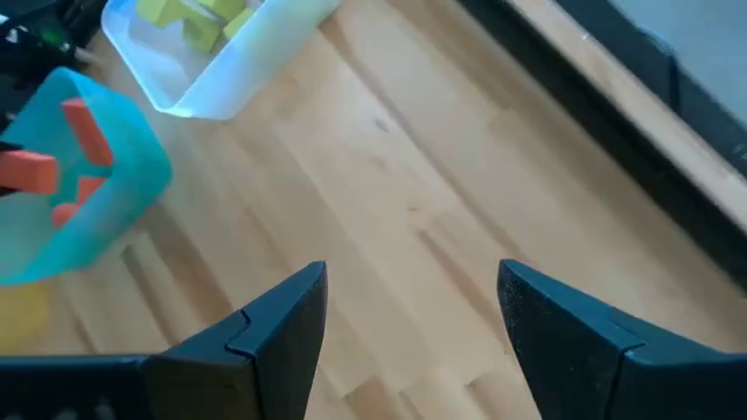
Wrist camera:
1. Given the gripper's current pointing direction, how far ahead of the fingertips is the orange bar block at x=61, y=209, in mm? No need to be exact. Digits only.
269
2. Relative to the gripper, how far over to the left or right is the orange bar block at x=61, y=209, in mm? No need to be exact.
343 left
